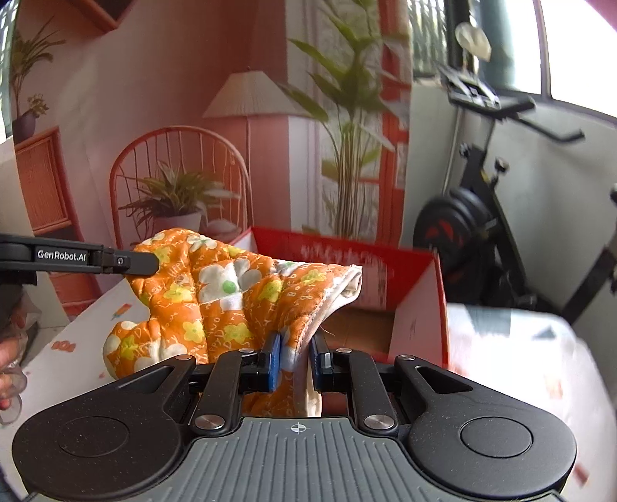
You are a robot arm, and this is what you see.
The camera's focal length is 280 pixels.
Question: which is nearer, the surface at (x=78, y=144) or the surface at (x=470, y=134)
(A) the surface at (x=78, y=144)
(B) the surface at (x=470, y=134)
Answer: A

Question: What is the depth value of the surface at (x=354, y=107)?
(A) 149.8 cm
(B) 71.4 cm
Answer: B

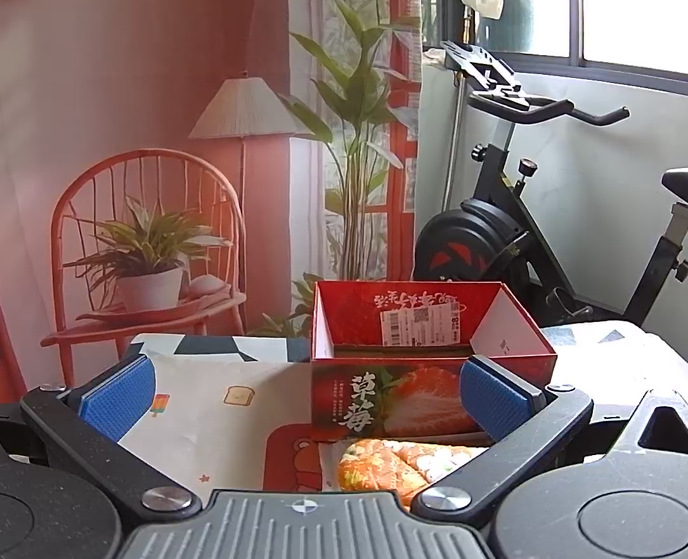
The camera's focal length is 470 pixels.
Question: which is nearer, the surface at (x=260, y=243) or the surface at (x=595, y=267)
(A) the surface at (x=260, y=243)
(B) the surface at (x=595, y=267)
Answer: A

Question: What is the depth value of the surface at (x=68, y=186)?
(A) 75.1 cm
(B) 341.4 cm
(C) 160.1 cm
Answer: A

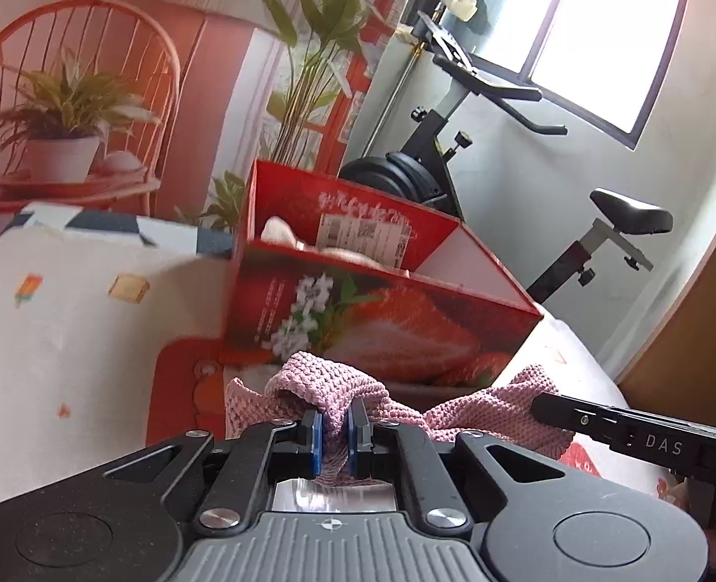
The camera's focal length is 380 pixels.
Question: which is nearer, the surface at (x=488, y=465) or the surface at (x=454, y=4)
(A) the surface at (x=488, y=465)
(B) the surface at (x=454, y=4)
Answer: A

Question: What is the depth value of the surface at (x=390, y=59)?
(A) 567.9 cm
(B) 272.7 cm
(C) 62.9 cm
(D) 130.9 cm
Answer: D

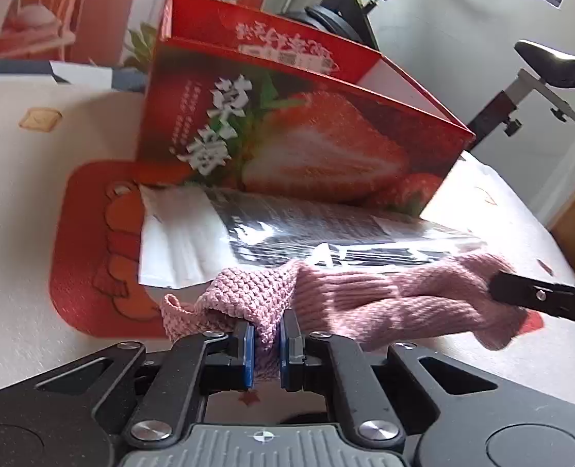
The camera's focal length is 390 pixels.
Question: which is nearer, the surface at (x=77, y=316) or the surface at (x=402, y=114)
(A) the surface at (x=402, y=114)
(B) the surface at (x=77, y=316)
Answer: B

Question: What is the depth value of the surface at (x=203, y=221)?
(A) 13.5 cm
(B) 60.4 cm
(C) 6.4 cm
(D) 28.6 cm
Answer: D

